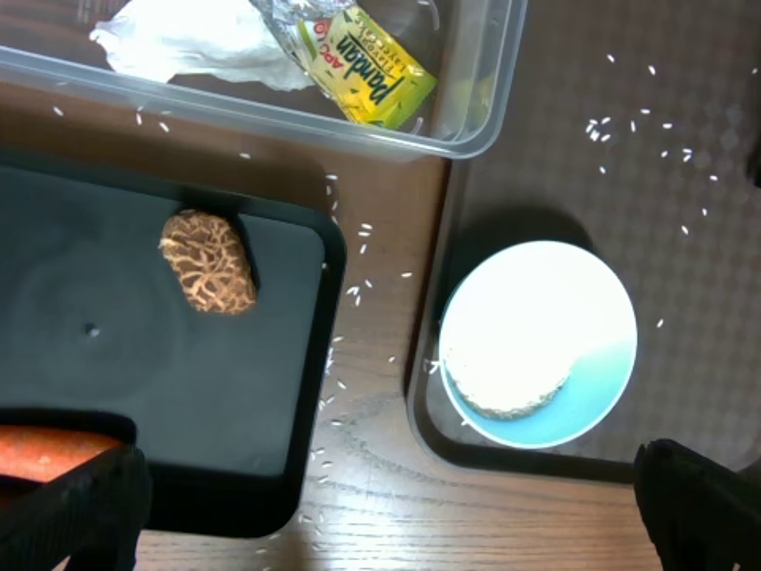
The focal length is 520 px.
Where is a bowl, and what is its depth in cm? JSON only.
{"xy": [543, 284], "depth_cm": 31.7}
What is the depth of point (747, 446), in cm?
37.8
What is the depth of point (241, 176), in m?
0.304
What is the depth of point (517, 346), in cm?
32.5
